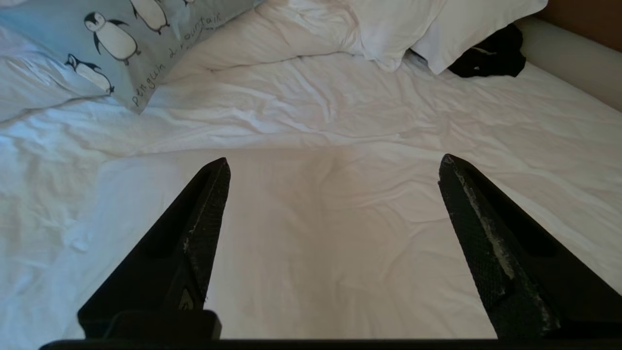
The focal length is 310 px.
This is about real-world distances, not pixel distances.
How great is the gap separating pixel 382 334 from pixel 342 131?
51.3cm

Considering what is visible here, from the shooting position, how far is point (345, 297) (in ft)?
1.805

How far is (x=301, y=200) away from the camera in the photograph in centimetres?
51.7

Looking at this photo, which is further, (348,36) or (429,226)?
(348,36)

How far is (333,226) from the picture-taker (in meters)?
0.648

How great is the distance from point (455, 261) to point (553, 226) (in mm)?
270

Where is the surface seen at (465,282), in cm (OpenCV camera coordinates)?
(28.9, 19.9, 58.5)

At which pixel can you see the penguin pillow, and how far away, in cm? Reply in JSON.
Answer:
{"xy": [121, 38], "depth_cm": 71.3}

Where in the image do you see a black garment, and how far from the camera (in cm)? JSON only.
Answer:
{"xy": [490, 56], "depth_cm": 112.3}

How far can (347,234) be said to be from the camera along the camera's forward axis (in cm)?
63.8

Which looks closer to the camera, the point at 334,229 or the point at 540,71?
the point at 334,229

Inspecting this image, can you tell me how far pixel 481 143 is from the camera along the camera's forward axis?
34.03 inches

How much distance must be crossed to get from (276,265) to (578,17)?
54.24 inches

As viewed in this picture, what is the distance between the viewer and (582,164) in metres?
0.840

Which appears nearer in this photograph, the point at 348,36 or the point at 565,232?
the point at 565,232

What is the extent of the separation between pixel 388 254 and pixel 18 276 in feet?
2.119

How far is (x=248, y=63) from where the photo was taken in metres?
1.014

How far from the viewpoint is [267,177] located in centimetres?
51.2

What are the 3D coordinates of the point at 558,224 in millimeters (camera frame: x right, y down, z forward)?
(552, 106, 694)
